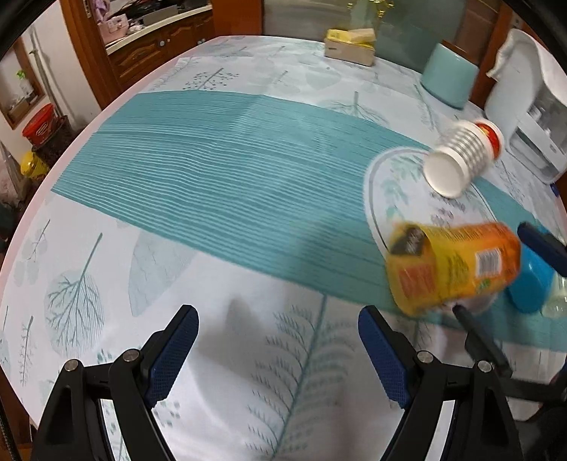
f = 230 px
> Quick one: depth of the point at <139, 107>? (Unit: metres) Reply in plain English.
Its depth is about 0.279 meters.
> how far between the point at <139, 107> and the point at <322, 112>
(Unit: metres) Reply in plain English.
My estimate is 0.278 meters.
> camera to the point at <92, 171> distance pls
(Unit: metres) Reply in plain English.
Roughly 0.214 meters from the viewpoint.
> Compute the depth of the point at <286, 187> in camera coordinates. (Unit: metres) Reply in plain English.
0.203 meters, roughly.
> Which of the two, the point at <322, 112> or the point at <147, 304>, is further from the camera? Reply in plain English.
The point at <322, 112> sits farther back.
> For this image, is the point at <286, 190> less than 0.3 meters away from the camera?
yes
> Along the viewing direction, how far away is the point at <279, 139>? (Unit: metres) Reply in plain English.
Roughly 0.236 meters from the viewpoint.
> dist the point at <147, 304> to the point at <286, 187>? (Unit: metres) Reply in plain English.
Somewhere around 0.151 meters.
